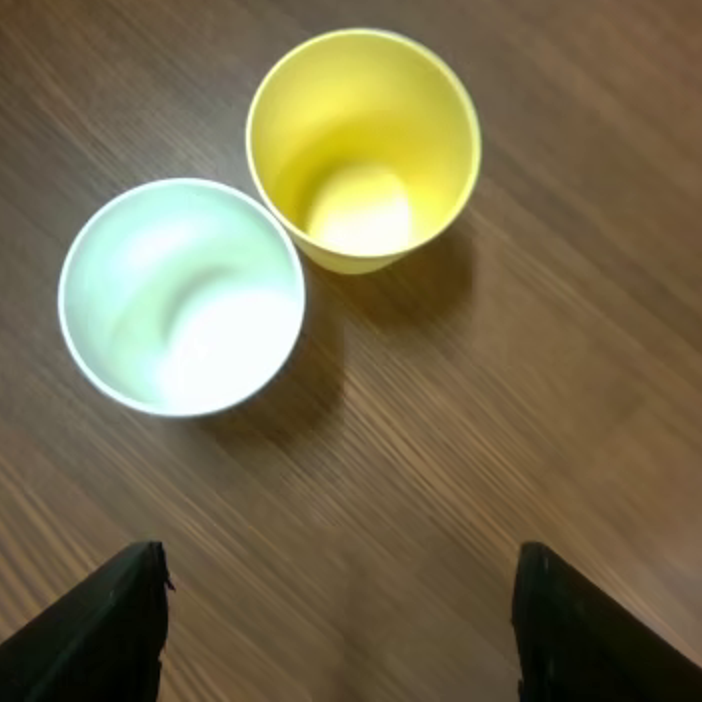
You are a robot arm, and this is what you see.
1. Does the white cup @ (x=185, y=299) lie on the left-hand or right-hand side of the gripper?
left
2. How far forward until the jaws are level with the yellow cup @ (x=365, y=153)? Measure in mm. Leave out the unit.
222
3. Still short of the white cup @ (x=185, y=299) after the jaws advance 480 mm straight ahead? (yes/no)
no
4. sideways offset the yellow cup @ (x=365, y=153) vs gripper
Measure in mm.
9 right
5. In the gripper's frame of reference, is the yellow cup @ (x=365, y=153) up or down from the jaws' axis, and how much? Measure in mm.
22 up
